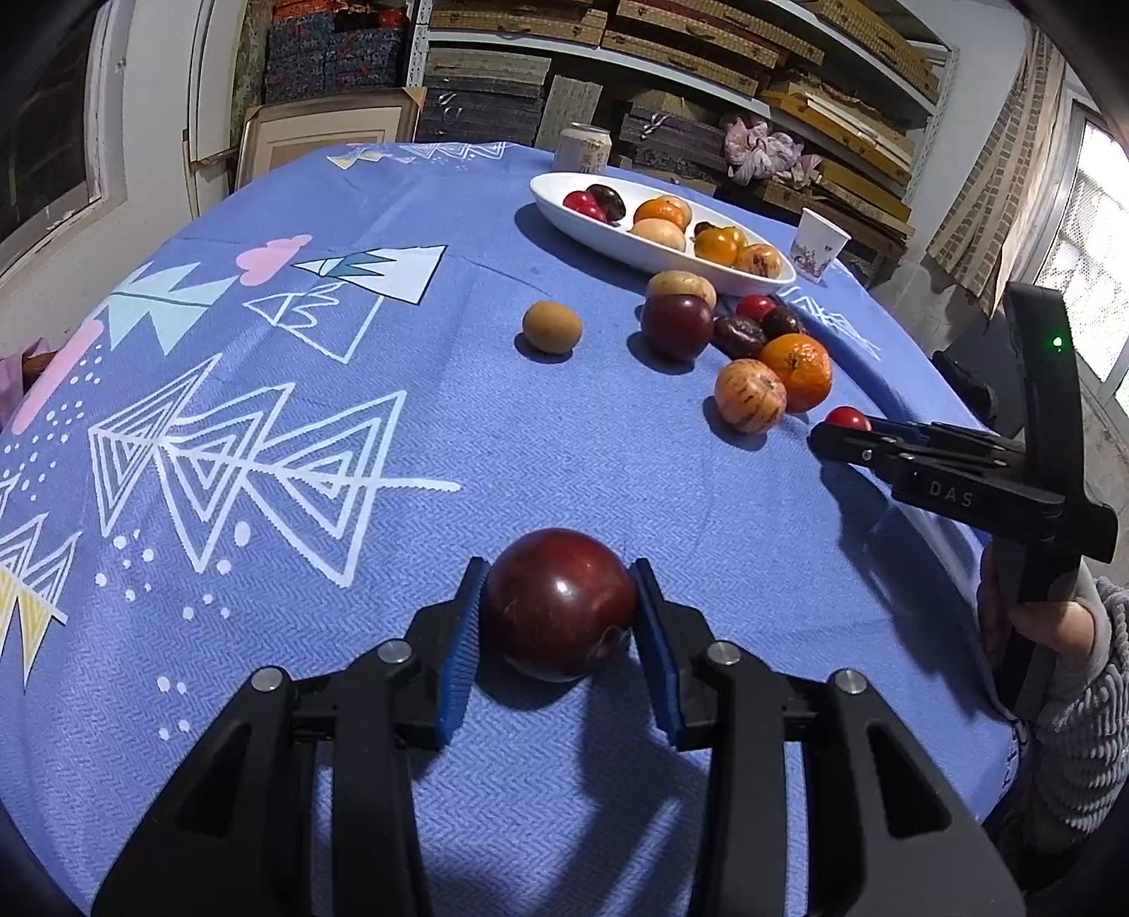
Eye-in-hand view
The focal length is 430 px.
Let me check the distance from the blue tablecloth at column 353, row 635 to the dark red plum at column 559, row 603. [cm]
about 6.3cm

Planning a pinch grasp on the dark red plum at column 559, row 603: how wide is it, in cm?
about 3.6cm

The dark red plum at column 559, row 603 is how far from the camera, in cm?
about 9.1cm

